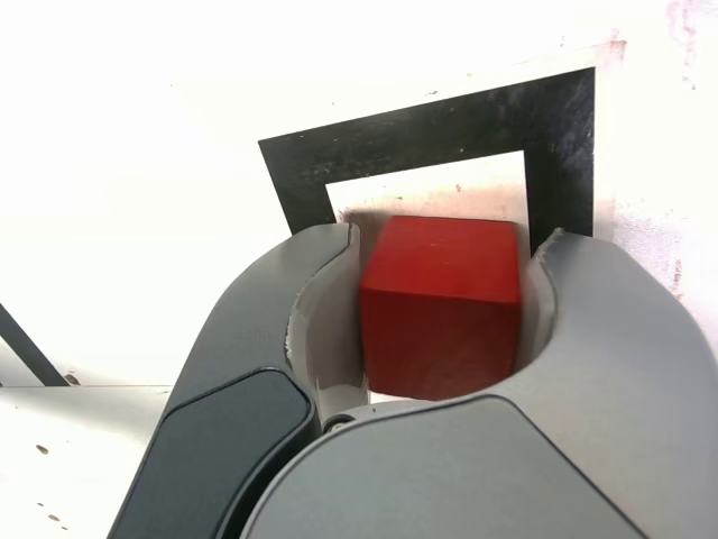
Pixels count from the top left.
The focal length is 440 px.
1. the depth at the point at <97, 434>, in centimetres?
27.1 centimeters
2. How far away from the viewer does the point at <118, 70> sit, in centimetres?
13.7 centimeters
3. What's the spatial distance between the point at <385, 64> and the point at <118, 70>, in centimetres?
8.5 centimeters
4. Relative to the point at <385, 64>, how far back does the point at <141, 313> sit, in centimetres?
7.9 centimeters
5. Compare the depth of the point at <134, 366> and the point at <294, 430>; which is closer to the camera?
the point at <294, 430>
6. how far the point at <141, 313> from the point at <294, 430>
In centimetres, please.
15.9 centimeters
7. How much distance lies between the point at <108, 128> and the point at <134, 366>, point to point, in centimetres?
12.6 centimeters
